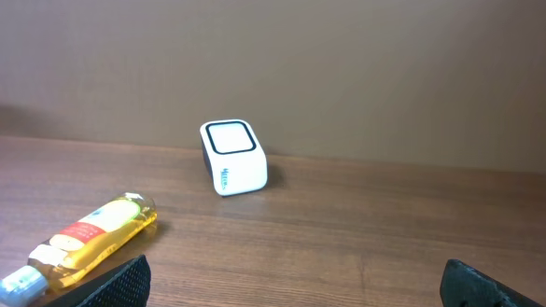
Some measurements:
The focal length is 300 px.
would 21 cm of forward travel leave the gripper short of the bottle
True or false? False.
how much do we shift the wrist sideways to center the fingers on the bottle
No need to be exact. Left 23 cm.
